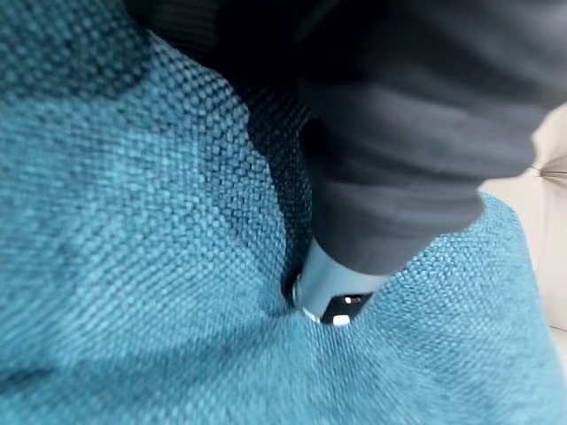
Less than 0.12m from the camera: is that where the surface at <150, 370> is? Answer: yes
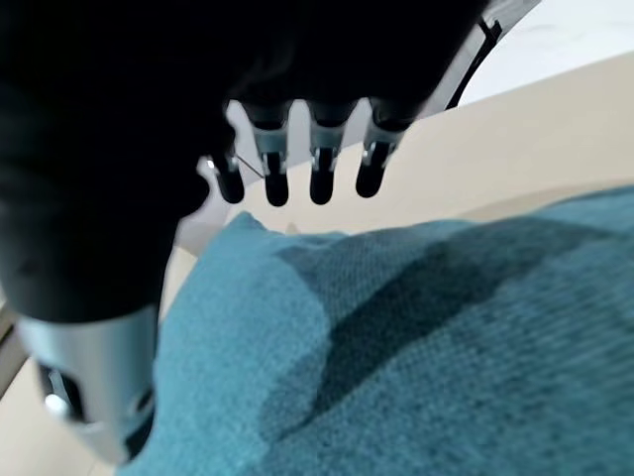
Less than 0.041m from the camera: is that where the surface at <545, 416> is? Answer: no
